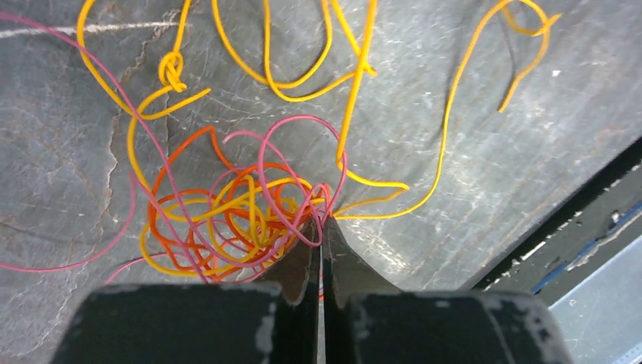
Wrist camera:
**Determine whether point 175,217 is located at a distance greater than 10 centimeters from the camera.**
yes

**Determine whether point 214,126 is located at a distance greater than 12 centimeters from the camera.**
yes

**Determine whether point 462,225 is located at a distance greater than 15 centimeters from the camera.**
yes

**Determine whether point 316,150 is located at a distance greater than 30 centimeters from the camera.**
no

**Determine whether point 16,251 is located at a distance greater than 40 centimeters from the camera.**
no

